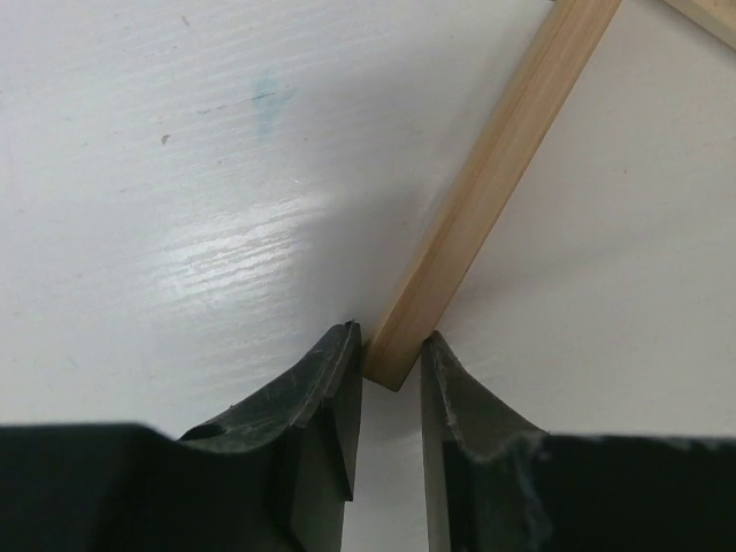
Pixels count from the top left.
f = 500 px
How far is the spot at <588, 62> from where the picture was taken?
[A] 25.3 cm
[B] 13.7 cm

[B]

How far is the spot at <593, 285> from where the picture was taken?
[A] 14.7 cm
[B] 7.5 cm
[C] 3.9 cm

[A]

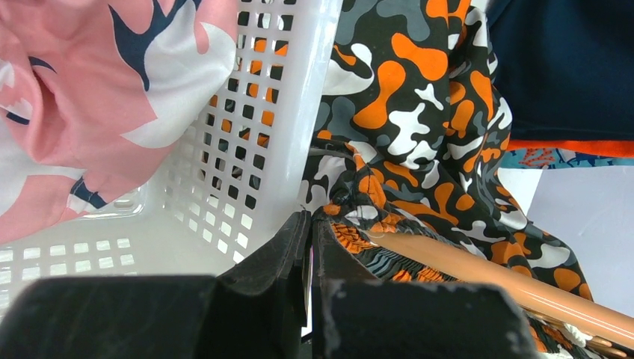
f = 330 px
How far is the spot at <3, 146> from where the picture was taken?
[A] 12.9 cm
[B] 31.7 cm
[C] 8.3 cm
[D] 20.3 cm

[A]

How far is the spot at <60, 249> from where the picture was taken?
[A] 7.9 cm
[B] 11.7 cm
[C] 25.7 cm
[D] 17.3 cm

[D]

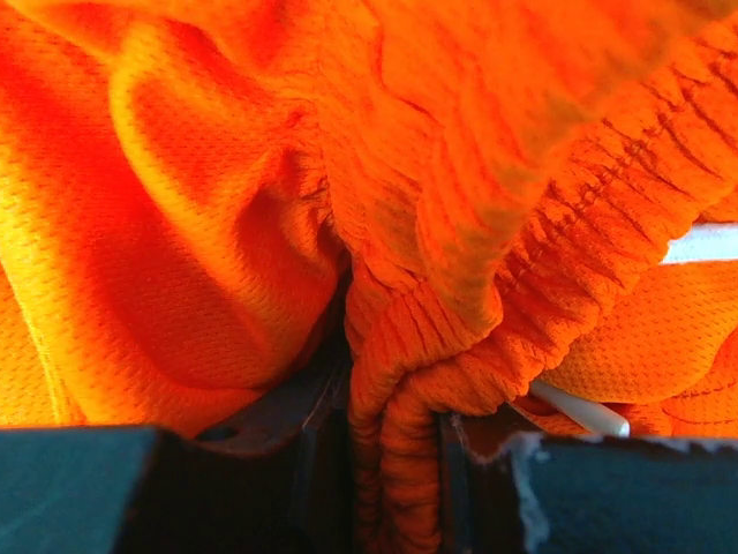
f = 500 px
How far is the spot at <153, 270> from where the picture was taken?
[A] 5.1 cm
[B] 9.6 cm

[B]

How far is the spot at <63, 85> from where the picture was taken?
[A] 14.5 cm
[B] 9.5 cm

[B]

